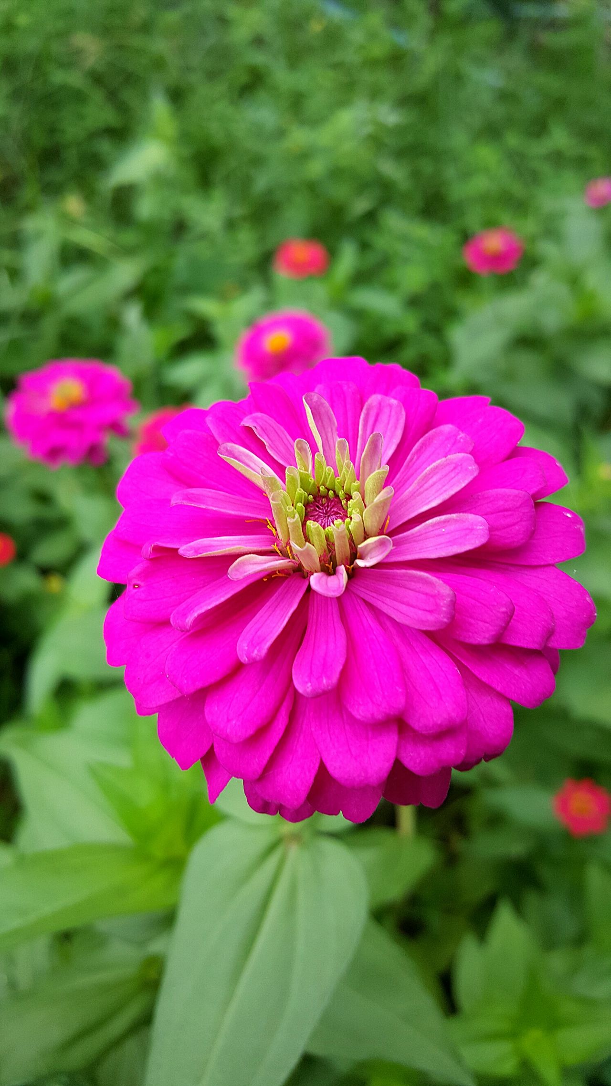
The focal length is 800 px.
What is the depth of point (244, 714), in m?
0.143
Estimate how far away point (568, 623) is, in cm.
15.2
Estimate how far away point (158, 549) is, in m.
0.162
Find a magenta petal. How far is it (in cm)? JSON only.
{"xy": [370, 665], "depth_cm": 15.0}
